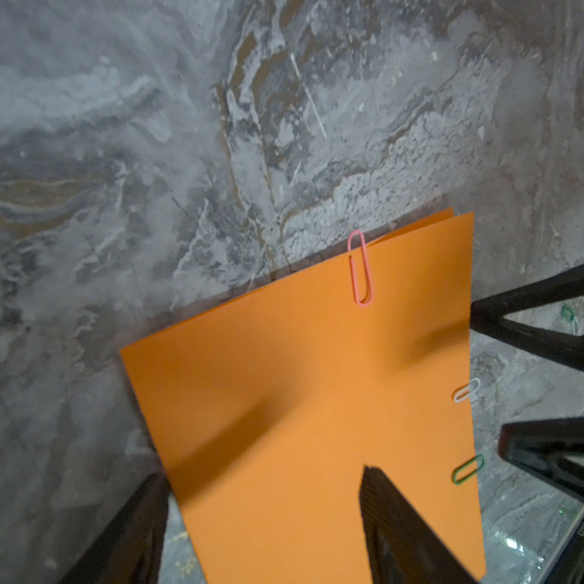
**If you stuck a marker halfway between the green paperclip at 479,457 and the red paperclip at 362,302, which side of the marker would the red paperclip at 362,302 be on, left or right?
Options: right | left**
left

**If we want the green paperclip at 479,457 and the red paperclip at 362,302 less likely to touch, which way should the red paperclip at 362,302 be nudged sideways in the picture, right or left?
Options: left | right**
left

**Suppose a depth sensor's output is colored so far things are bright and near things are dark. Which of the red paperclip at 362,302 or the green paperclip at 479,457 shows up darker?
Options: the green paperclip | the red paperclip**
the red paperclip

